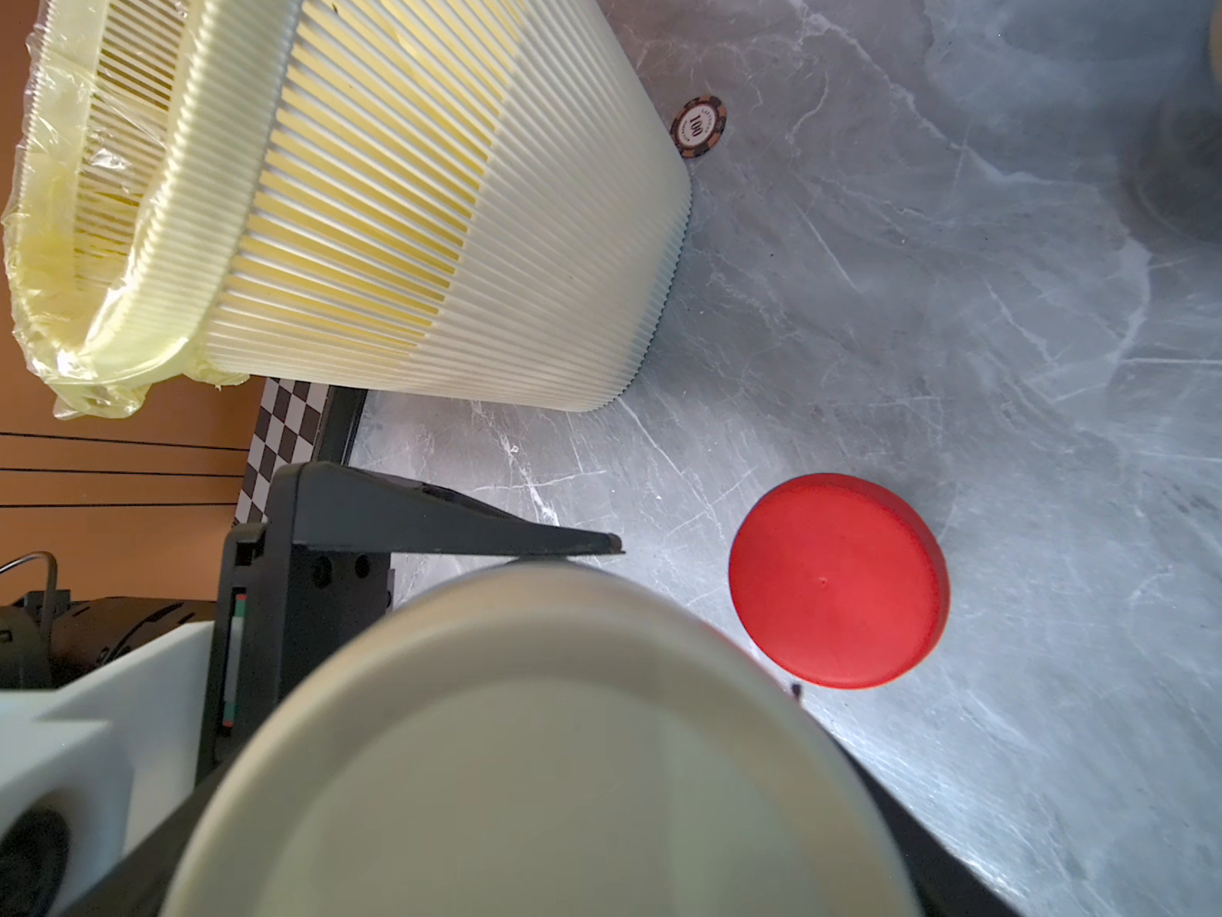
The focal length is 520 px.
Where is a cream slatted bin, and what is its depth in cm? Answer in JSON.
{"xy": [456, 230], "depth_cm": 20.5}
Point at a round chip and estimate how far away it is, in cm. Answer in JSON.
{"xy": [697, 124], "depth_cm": 36.9}
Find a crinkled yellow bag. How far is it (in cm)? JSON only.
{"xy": [56, 268], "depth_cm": 25.7}
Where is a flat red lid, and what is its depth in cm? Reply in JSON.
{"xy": [838, 578], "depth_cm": 17.8}
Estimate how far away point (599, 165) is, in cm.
26.4
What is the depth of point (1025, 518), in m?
0.252
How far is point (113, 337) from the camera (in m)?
0.147
